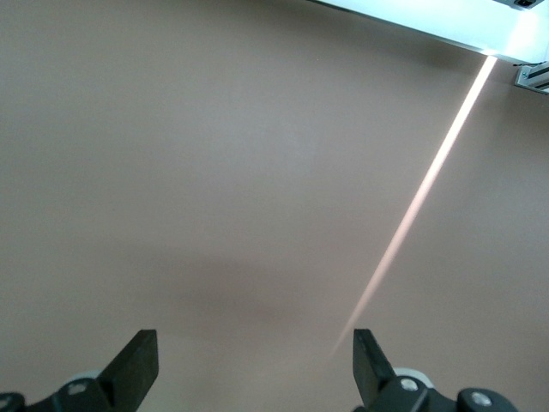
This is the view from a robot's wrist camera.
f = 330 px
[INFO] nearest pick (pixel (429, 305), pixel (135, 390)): pixel (135, 390)
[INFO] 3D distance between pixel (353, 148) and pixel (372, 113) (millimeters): 81
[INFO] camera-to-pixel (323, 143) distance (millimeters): 676
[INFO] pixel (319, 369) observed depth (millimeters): 720
